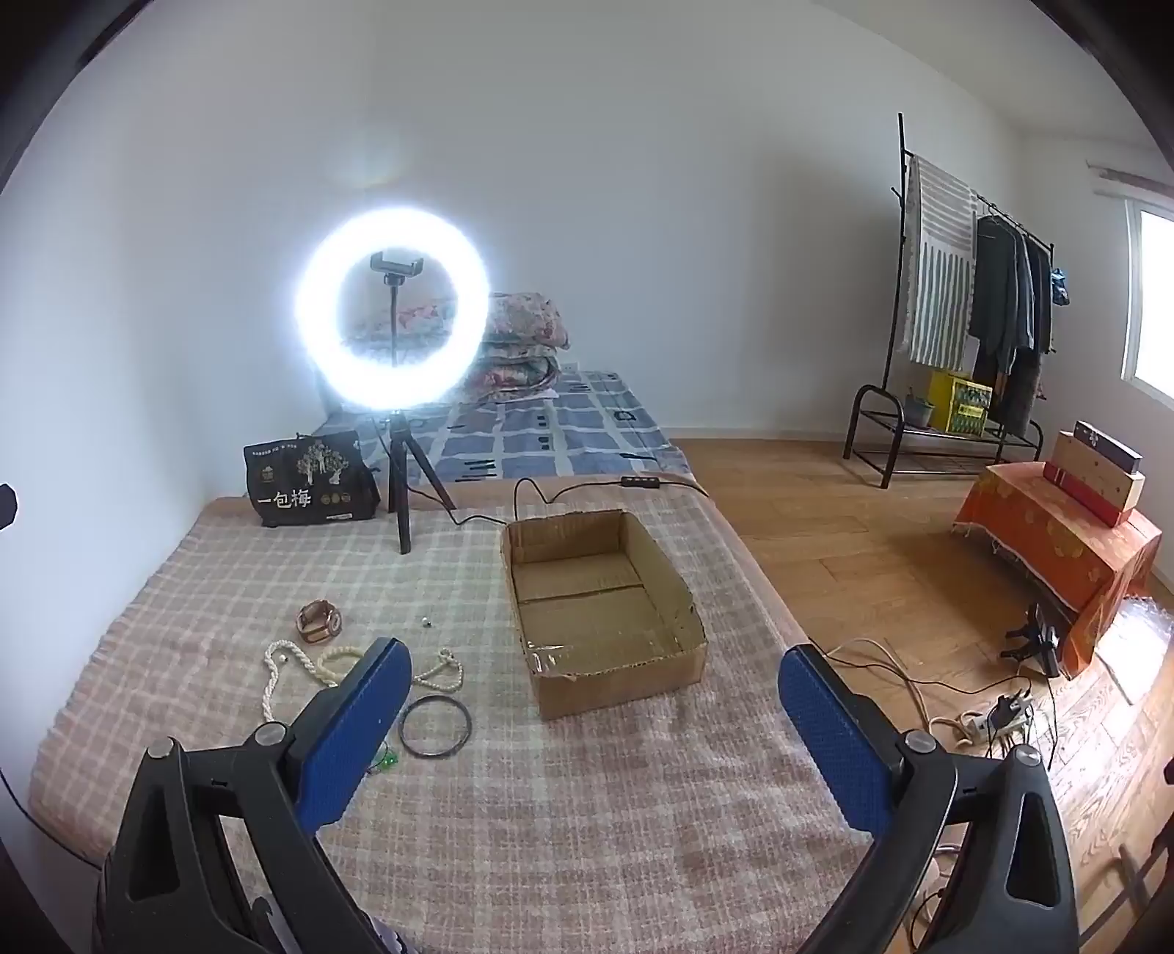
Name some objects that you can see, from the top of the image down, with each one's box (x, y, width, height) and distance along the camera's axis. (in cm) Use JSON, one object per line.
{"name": "ring light", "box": [295, 208, 194, 202], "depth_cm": 54.8}
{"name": "yellow box", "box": [927, 371, 66, 64], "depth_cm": 153.3}
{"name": "black snack bag", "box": [244, 430, 136, 97], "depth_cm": 63.6}
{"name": "cardboard box", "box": [502, 510, 205, 210], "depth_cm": 49.8}
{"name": "brown bracelet", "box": [296, 599, 47, 45], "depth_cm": 47.0}
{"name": "white rope necklace", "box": [261, 640, 203, 81], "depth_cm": 39.4}

